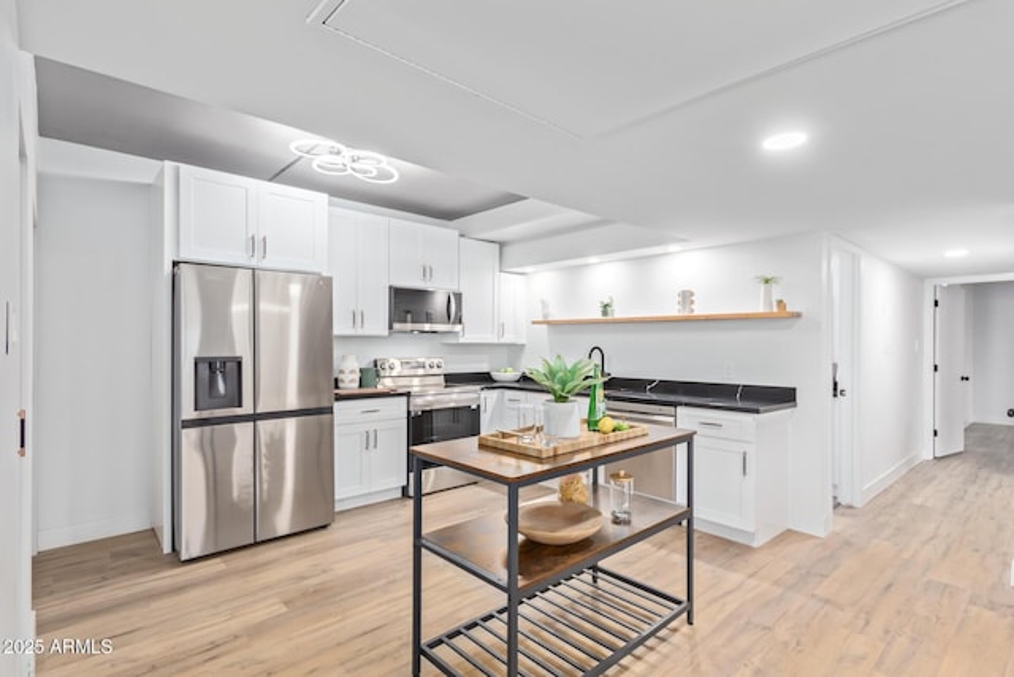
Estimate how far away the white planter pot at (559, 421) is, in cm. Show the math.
Endpoints: (561, 402), (561, 439)
Real size ≈ 16.3 cm
Size in pixels = 439 − 402 = 37 px
Focal length ≈ 520 px
Distance from the camera = focal length × real size ÷ size in pixels = 520 × 16.3 ÷ 37 = 229.1 cm
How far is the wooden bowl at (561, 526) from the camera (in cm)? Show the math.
Endpoints: (519, 518), (602, 527)
Real size ≈ 36.5 cm
Size in pixels = √((602 − 519)² + (527 − 518)²) = 83 px
Distance from the camera = focal length × real size ÷ size in pixels = 520 × 36.5 ÷ 83 = 228.7 cm
